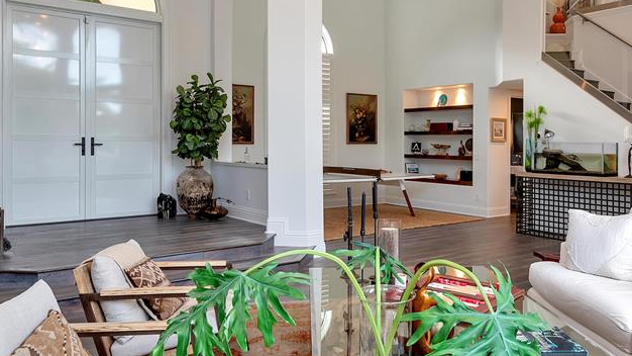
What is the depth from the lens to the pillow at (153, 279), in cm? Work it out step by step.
Edge pixels: (135, 264), (174, 313)
Physical span across the line of sight ≈ 35.8 cm
Span in pixels = sqrt((174 - 135)^2 + (313 - 264)^2) = 63 px
Focal length ≈ 550 px
Depth = focal length * physical span / span in pixels = 550 * 35.8 / 63 = 312.5 cm
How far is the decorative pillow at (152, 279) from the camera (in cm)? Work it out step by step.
Edge pixels: (135, 264), (174, 313)
Physical span across the line of sight ≈ 35.7 cm
Span in pixels = sqrt((174 - 135)^2 + (313 - 264)^2) = 63 px
Depth = focal length * physical span / span in pixels = 550 * 35.7 / 63 = 311.7 cm
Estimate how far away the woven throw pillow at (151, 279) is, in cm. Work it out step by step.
Edge pixels: (135, 264), (174, 313)
Physical span across the line of sight ≈ 35.8 cm
Span in pixels = sqrt((174 - 135)^2 + (313 - 264)^2) = 63 px
Depth = focal length * physical span / span in pixels = 550 * 35.8 / 63 = 312.5 cm
